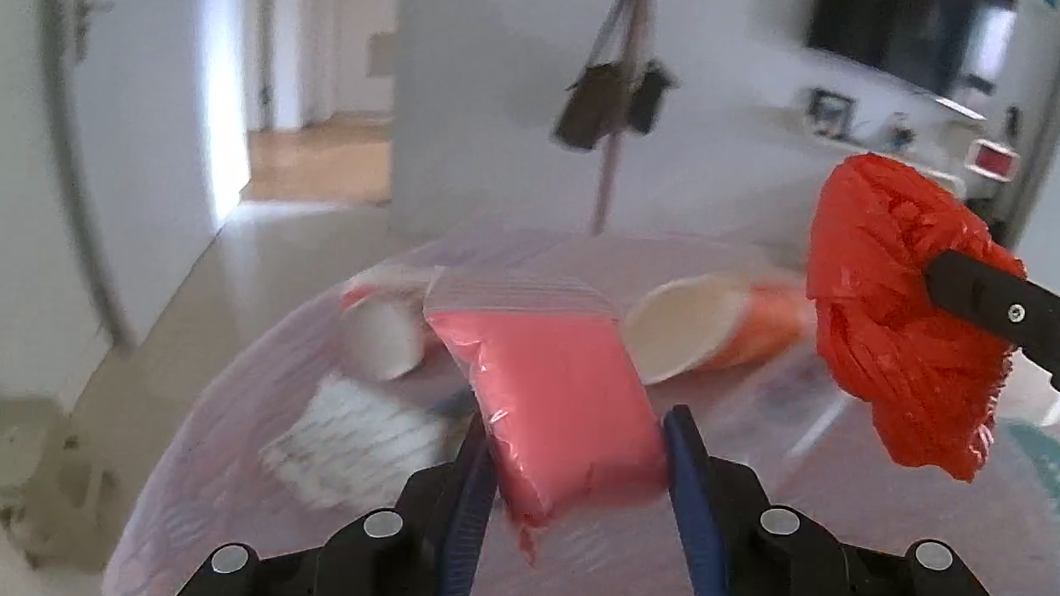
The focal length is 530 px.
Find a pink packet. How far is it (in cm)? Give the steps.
Pixel: (567, 413)
Edge pixels: (482, 414), (625, 352)
Span in the image = √((625 - 482)² + (414 - 352)²) = 156 px
Physical span ≈ 3.6 cm
Distance = focal length · physical span / span in the image = 530 · 3.6 / 156 = 12.2 cm
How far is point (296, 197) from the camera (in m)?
2.04
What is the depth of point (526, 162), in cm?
176.6
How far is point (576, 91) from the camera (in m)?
1.37
